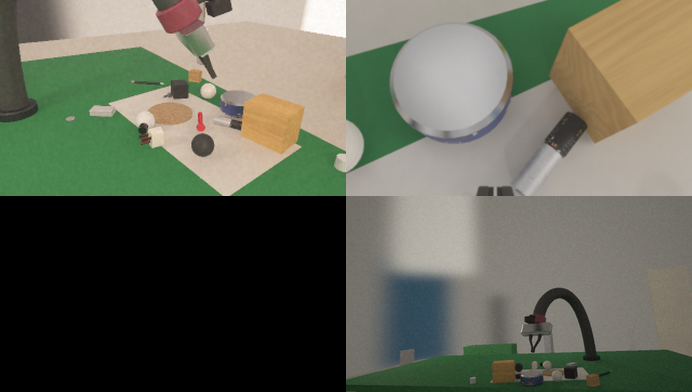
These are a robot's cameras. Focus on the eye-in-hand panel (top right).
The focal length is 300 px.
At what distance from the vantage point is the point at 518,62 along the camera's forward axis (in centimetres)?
24.0

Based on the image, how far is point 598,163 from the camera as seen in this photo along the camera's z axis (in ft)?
0.72

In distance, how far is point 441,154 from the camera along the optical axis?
0.706ft

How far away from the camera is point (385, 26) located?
92.8 cm

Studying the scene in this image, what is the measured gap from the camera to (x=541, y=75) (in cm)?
23.8

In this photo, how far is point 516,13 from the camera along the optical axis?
0.831 ft

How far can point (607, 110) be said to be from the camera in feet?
0.59

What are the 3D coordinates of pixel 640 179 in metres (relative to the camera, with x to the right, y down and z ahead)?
(0.085, 0.057, 0.219)

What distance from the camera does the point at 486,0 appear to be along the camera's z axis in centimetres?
97.5

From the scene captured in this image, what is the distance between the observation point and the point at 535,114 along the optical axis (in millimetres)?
228
